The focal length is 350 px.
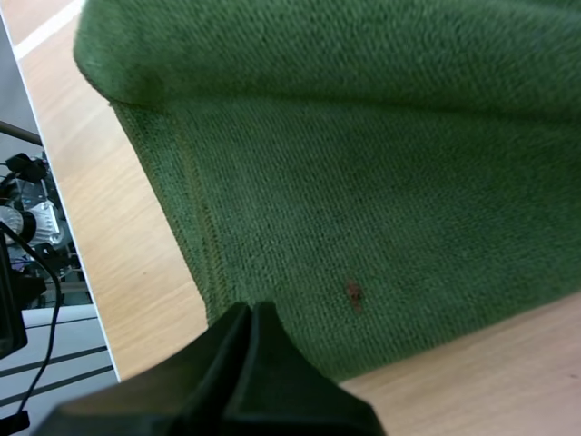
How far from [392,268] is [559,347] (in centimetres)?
6.8

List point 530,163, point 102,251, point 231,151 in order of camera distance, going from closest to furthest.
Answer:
1. point 530,163
2. point 231,151
3. point 102,251

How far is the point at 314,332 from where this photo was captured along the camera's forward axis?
0.425ft

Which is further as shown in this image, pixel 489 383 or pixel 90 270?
pixel 90 270

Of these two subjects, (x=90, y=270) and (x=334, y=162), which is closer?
(x=334, y=162)

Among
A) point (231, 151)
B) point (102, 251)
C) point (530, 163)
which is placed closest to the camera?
point (530, 163)

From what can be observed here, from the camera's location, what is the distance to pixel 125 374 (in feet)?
0.582

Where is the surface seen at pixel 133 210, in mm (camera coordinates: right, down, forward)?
(-87, -6, 189)

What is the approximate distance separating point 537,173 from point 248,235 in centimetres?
10.8

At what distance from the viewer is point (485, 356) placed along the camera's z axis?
0.134 meters

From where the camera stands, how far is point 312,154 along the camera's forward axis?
0.141m

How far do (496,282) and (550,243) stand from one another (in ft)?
0.076

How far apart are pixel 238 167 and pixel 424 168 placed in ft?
0.244

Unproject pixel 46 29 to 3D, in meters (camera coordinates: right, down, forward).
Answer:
(-0.162, -0.125, 0.228)

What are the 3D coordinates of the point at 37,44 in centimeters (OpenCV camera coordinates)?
(-16.8, -11.6, 22.8)

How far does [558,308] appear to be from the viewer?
129 mm

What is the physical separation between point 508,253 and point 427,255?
0.027m

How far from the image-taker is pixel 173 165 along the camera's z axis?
171 millimetres

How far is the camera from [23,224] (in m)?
0.742

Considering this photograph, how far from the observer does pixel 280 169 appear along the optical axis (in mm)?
143

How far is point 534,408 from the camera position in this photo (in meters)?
0.127

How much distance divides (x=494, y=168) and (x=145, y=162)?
15.5cm
